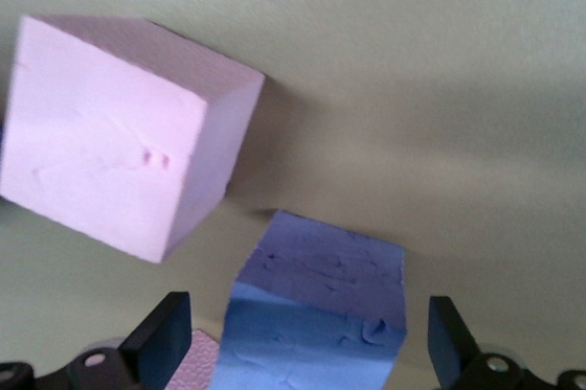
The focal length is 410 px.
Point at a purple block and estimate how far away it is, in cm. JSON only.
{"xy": [129, 114], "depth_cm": 12.2}
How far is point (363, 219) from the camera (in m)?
0.189
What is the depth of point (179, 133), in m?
0.122
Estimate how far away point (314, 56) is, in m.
0.169
